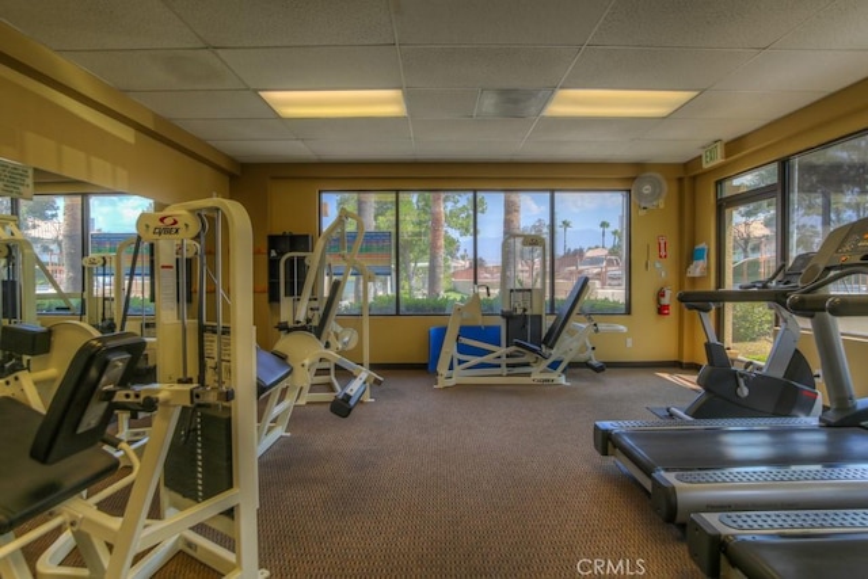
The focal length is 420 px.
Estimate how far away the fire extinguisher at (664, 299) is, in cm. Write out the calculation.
Edges: (664, 286), (664, 316)
Real span ≈ 36.6 cm
Span in the image = 316 - 286 = 30 px
Depth = focal length * real span / span in the image = 420 * 36.6 / 30 = 512.4 cm
